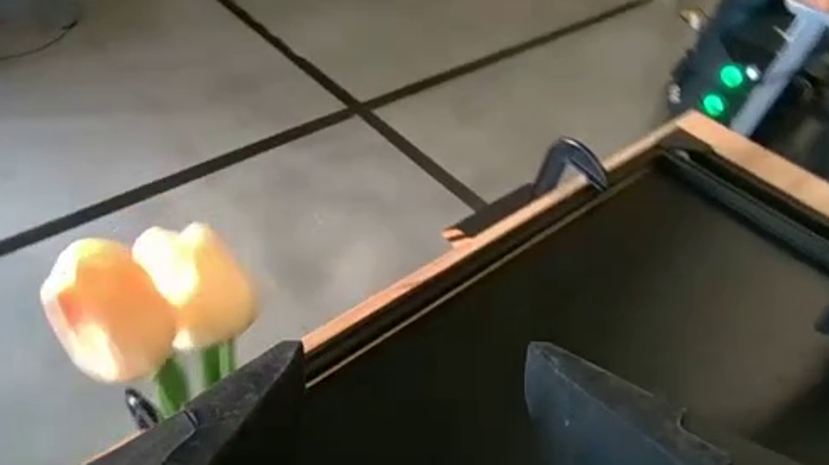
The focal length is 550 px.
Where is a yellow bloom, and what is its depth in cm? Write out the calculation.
Pixel: (197, 273)
Endpoints: (175, 233), (224, 339)
Size in pixels = sqrt((224 - 175)^2 + (339 - 233)^2) = 117 px
True size: about 4.3 cm
Depth = focal length * true size / size in pixels = 550 * 4.3 / 117 = 20.2 cm
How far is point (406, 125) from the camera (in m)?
2.307
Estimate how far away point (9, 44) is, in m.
2.468
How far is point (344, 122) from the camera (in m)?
2.280
